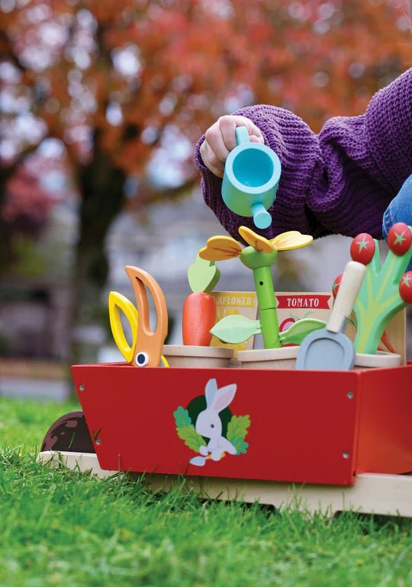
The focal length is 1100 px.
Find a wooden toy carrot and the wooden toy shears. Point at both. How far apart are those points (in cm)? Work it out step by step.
Wooden toy carrot: pixel (200, 303), depth ≈ 134.3 cm
Wooden toy shears: pixel (140, 321), depth ≈ 129.9 cm
Gap across the image ≈ 7.4 cm
Depth gap = 134.3 − 129.9 = 4.4 cm
Total distance = √(gap across the image² + depth gap²) = √(7.4² + 4.4²) = 8.6 cm
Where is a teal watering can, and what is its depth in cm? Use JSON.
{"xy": [251, 179], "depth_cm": 132.8}
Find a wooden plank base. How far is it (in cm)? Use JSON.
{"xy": [275, 493], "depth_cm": 119.8}
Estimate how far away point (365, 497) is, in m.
1.167
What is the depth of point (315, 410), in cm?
115.2
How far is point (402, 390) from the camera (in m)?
1.226
